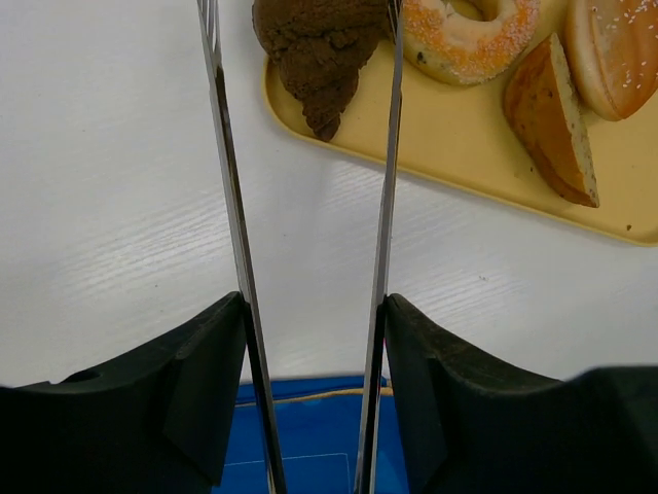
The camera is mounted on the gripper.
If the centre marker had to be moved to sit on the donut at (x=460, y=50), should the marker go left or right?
right

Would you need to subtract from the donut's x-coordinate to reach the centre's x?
yes

